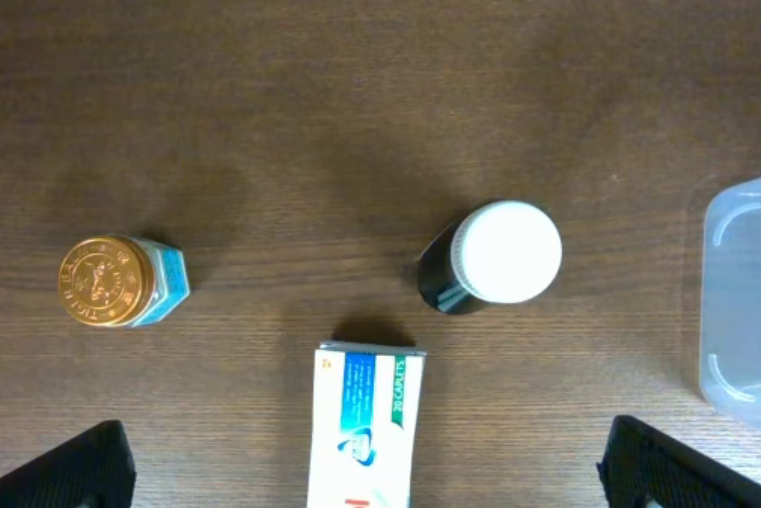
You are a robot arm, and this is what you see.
Is the fingertip distance to the white carton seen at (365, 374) shorter than 25 cm? -> Yes.
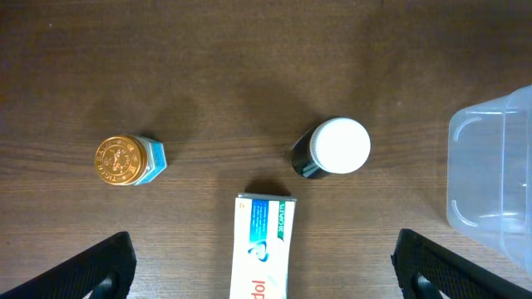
Is the fingertip distance to the white carton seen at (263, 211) shorter than 30 cm? -> Yes.
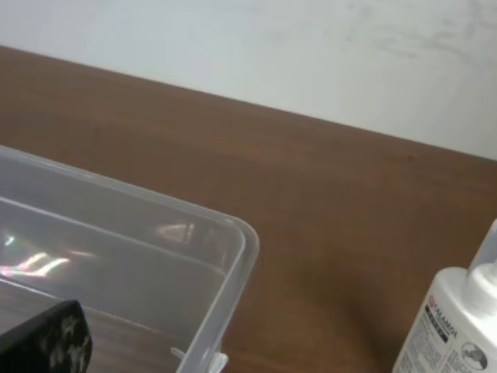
Is the fingertip distance to the white-capped bottle shorter than 30 cm? -> Yes.
